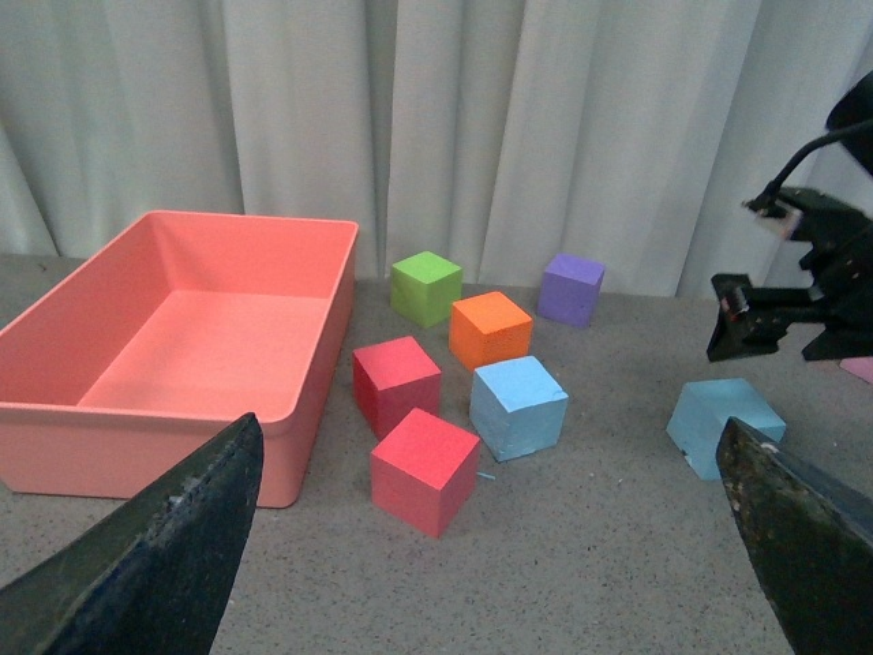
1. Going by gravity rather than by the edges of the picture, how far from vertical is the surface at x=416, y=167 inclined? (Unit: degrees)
About 5 degrees.
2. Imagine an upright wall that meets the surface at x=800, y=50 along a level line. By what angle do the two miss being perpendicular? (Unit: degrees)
About 89 degrees.
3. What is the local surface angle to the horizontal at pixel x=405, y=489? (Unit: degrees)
About 88 degrees.
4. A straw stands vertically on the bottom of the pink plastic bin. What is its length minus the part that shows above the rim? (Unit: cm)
About 9.9 cm.
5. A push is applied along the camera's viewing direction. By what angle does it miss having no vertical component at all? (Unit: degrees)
About 33 degrees.
